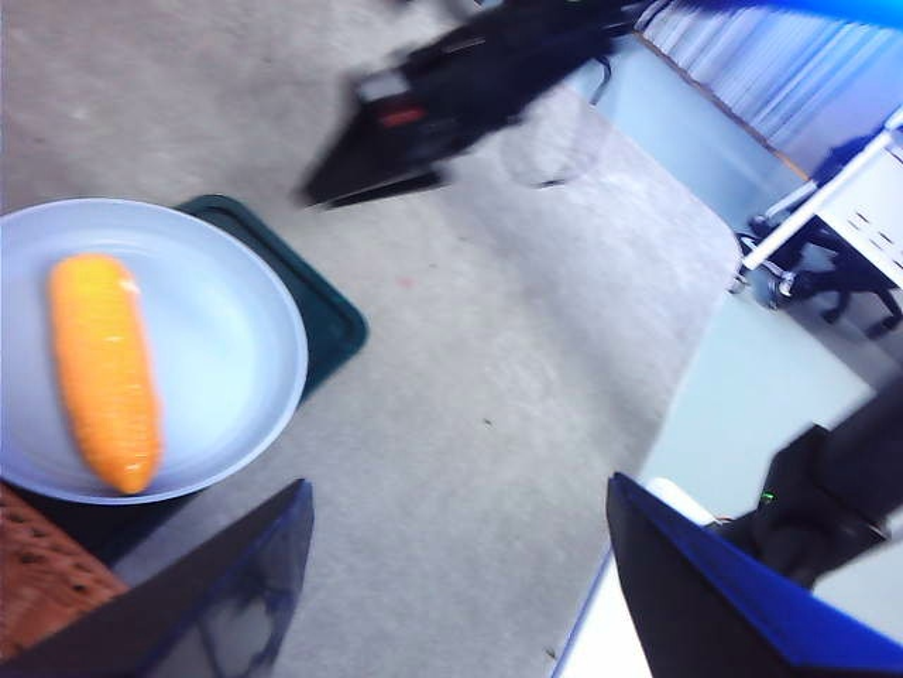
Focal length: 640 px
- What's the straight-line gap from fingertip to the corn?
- ~29.7 cm
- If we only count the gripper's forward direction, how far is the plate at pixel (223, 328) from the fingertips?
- ~30.9 cm
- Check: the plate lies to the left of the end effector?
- Yes
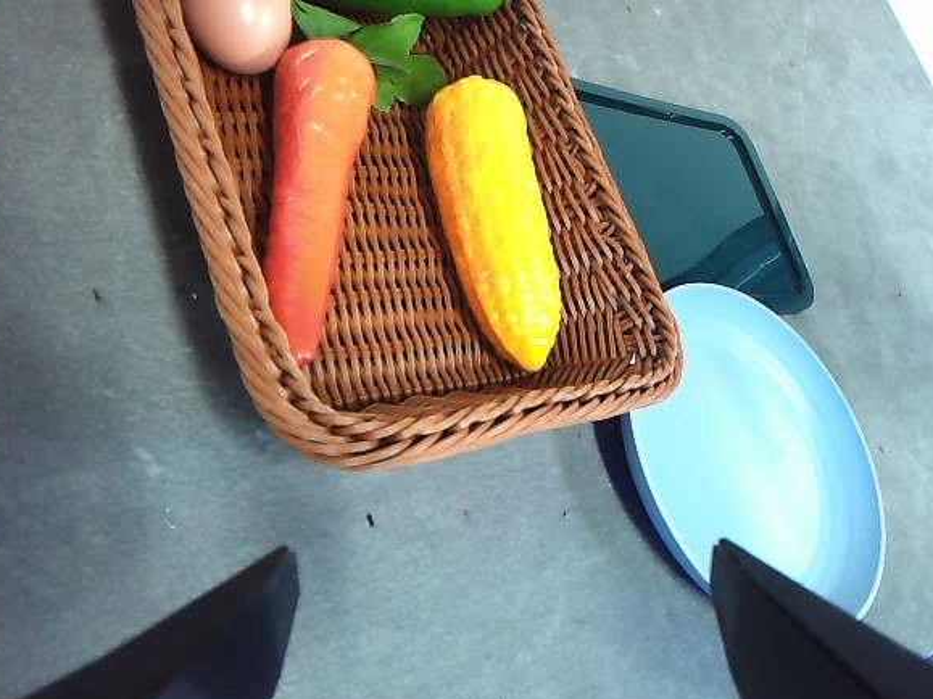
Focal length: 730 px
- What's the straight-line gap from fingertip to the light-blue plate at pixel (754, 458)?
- ~34.3 cm
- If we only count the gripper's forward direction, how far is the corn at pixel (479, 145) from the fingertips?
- ~23.2 cm
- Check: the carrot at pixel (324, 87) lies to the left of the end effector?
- Yes
